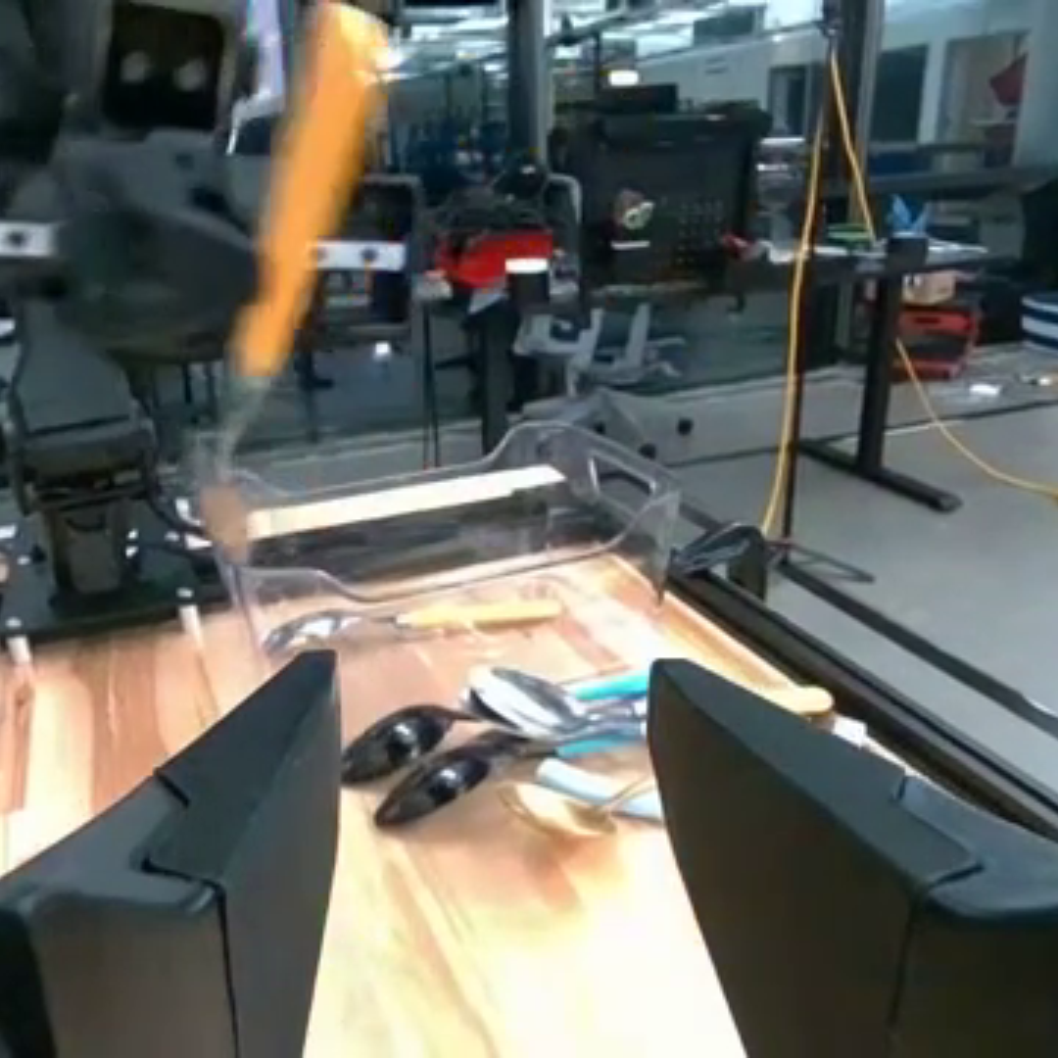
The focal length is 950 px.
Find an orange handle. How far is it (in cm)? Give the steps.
Location: (310, 195)
Endpoints: (270, 183), (344, 203)
Span in the image = sqrt((344 - 270)**2 + (203 - 183)**2) = 77 px
True span ~ 1.9 cm
Depth = focal length * true span / span in the image = 950 * 1.9 / 77 = 23.4 cm
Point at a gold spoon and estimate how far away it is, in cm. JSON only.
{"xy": [545, 809], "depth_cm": 42.8}
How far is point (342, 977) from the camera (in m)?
0.354
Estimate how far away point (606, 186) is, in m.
2.211
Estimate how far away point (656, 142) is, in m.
2.217
